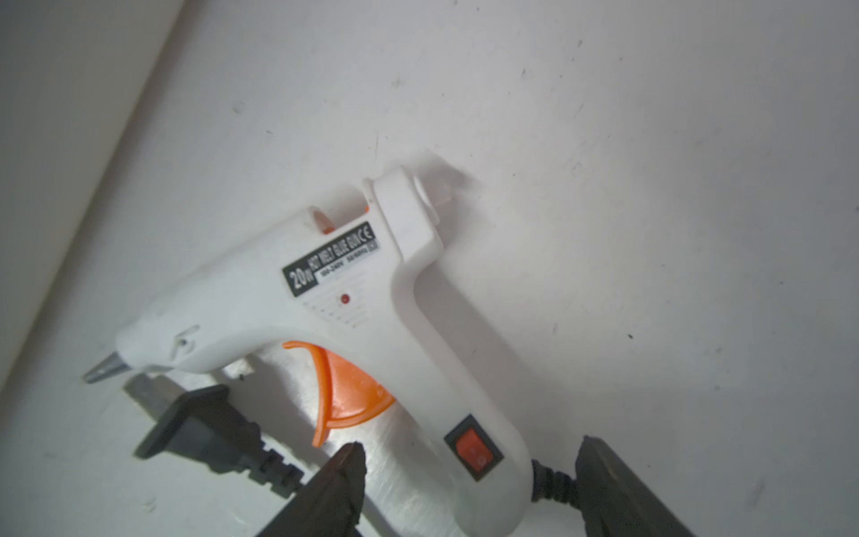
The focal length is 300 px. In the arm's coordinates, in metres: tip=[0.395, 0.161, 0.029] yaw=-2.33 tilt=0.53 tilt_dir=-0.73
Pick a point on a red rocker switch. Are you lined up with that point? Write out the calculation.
Red rocker switch: pixel (475, 448)
Going straight down, the gripper lands at: (453, 448)
Offset right in the image ≈ 0.006 m
Offset up in the image ≈ 0.002 m
Image right, in the arm's axes = (cos(yaw), sin(yaw)) = (cos(-2.33), sin(-2.33)) = (-0.688, -0.725)
Image up, in the arm's axes = (-sin(yaw), cos(yaw)) = (0.725, -0.688)
Move = offset right × image right + offset up × image up = 0.006 × (-0.688, -0.725) + 0.002 × (0.725, -0.688) = (-0.003, -0.006) m
New position = tip + move = (0.395, 0.161) + (-0.003, -0.006) = (0.392, 0.155) m
Distance to move = √((-0.003)² + (-0.006)²) = 0.007 m
Lined up (within 0.02 m)? 0.007 < 0.02, so yes
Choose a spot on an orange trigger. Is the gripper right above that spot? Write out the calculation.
Orange trigger: pixel (347, 390)
Going straight down, the gripper lands at: (453, 448)
Offset right in the image ≈ -0.038 m
Offset up in the image ≈ 0.012 m
Image right, in the arm's axes = (cos(yaw), sin(yaw)) = (cos(-2.33), sin(-2.33)) = (-0.688, -0.725)
Image up, in the arm's axes = (-sin(yaw), cos(yaw)) = (0.725, -0.688)
Move = offset right × image right + offset up × image up = -0.038 × (-0.688, -0.725) + 0.012 × (0.725, -0.688) = (0.035, 0.019) m
New position = tip + move = (0.395, 0.161) + (0.035, 0.019) = (0.430, 0.180) m
Distance to move = √(0.035² + 0.019²) = 0.040 m
Lined up (within 0.02 m)? 0.040 ≥ 0.02, so no
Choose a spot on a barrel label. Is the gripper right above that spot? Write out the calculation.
Barrel label: pixel (329, 260)
Going straight down, the gripper lands at: (453, 448)
Offset right in the image ≈ -0.037 m
Offset up in the image ≈ 0.055 m
Image right, in the arm's axes = (cos(yaw), sin(yaw)) = (cos(-2.33), sin(-2.33)) = (-0.688, -0.725)
Image up, in the arm's axes = (-sin(yaw), cos(yaw)) = (0.725, -0.688)
Move = offset right × image right + offset up × image up = -0.037 × (-0.688, -0.725) + 0.055 × (0.725, -0.688) = (0.065, -0.011) m
New position = tip + move = (0.395, 0.161) + (0.065, -0.011) = (0.460, 0.150) m
Distance to move = √(0.065² + (-0.011)²) = 0.066 m
Lined up (within 0.02 m)? 0.066 ≥ 0.02, so no
